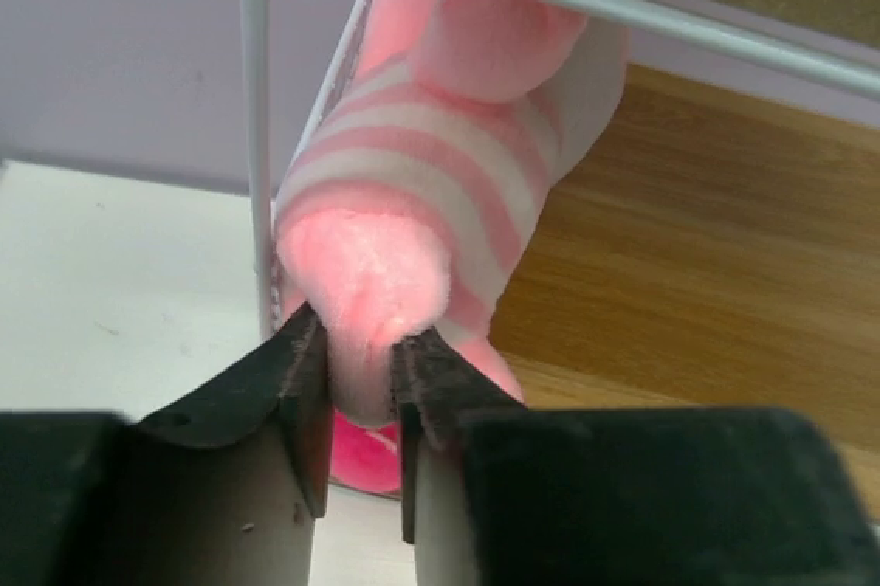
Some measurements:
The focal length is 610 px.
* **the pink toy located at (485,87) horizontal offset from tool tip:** Right 3 cm
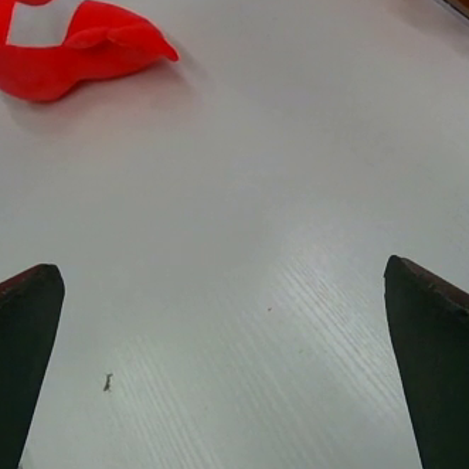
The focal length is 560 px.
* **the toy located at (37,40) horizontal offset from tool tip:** Left 17 cm
